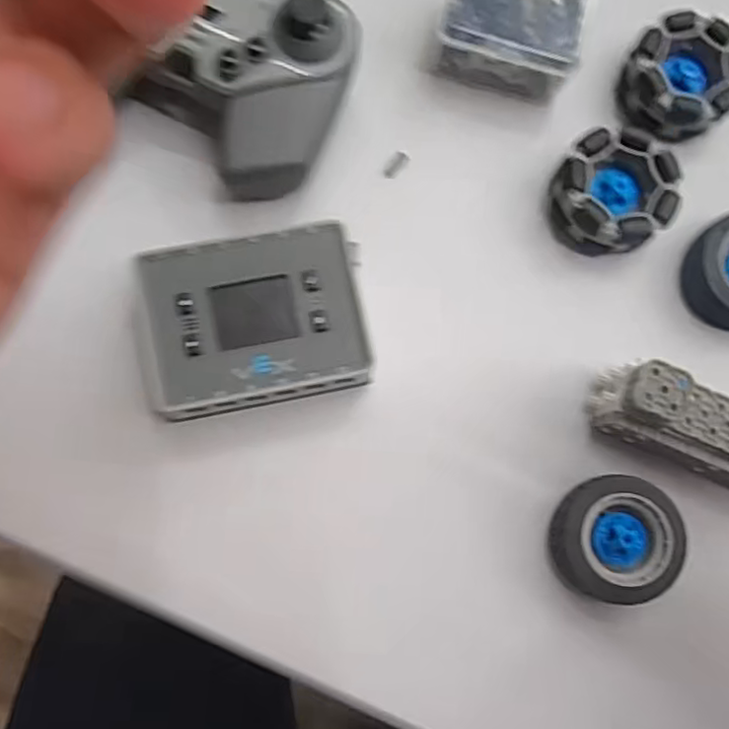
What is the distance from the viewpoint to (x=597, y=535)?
0.30m

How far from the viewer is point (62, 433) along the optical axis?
289mm

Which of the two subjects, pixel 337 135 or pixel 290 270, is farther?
pixel 337 135

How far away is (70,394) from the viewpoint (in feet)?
0.95

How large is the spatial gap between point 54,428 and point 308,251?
14.6 centimetres

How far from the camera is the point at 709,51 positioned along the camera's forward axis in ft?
1.17

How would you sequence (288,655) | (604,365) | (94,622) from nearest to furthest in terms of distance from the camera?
1. (288,655)
2. (604,365)
3. (94,622)

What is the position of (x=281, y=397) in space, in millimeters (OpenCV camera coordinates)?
(-40, 16, 292)

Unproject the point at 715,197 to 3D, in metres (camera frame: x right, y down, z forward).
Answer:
(0.190, -0.089, 0.356)

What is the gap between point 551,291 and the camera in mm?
337

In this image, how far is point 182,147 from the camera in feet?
1.10

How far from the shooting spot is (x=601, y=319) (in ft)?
1.10

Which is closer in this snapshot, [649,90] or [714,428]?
[714,428]

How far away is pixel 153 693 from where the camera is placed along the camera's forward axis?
0.47 meters

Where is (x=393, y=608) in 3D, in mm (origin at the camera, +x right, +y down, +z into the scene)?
(14, 120, 296)

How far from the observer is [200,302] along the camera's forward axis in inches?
11.23

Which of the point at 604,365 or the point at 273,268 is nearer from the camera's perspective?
the point at 273,268

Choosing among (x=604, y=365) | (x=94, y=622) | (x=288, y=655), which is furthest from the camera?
(x=94, y=622)

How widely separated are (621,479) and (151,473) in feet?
0.75

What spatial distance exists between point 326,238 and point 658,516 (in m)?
0.21

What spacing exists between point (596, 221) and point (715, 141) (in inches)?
4.12

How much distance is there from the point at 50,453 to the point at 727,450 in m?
0.32

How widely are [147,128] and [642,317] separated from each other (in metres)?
0.28
